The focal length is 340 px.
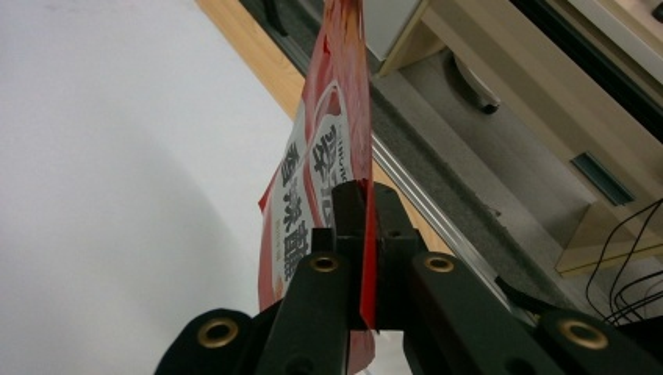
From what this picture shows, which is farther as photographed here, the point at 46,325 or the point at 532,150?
the point at 532,150

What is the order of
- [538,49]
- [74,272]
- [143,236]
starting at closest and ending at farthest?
[74,272], [143,236], [538,49]

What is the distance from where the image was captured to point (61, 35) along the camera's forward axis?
0.406 m

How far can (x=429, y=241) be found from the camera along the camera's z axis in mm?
476

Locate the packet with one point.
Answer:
(332, 167)

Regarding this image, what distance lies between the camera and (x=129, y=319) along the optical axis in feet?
0.967

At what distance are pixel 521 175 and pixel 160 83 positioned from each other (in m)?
1.626

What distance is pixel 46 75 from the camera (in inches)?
14.74

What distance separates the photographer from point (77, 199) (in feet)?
1.069

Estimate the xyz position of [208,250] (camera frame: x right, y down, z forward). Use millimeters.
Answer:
(-125, 65, 347)

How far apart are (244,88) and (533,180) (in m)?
1.587

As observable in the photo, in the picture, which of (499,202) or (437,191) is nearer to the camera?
(437,191)

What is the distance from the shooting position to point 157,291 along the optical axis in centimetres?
31.3

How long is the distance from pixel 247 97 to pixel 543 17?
735mm

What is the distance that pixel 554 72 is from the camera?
1097 millimetres

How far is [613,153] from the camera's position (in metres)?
1.081

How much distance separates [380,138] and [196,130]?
3.500 feet

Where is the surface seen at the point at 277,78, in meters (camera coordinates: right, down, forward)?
(-0.082, -0.168, 0.526)
